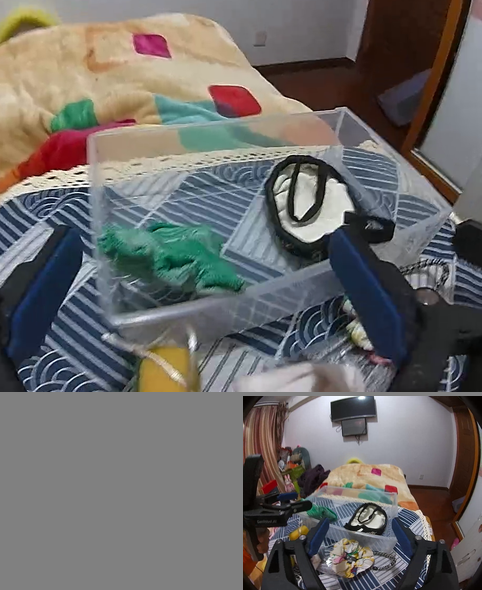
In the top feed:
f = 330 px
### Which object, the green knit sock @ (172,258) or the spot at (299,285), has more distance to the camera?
spot at (299,285)

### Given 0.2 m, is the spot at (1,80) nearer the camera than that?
No.

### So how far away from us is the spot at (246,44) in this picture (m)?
1.719

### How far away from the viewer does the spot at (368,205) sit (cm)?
30.9

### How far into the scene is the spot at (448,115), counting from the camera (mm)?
1142

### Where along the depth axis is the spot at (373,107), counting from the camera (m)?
1.853

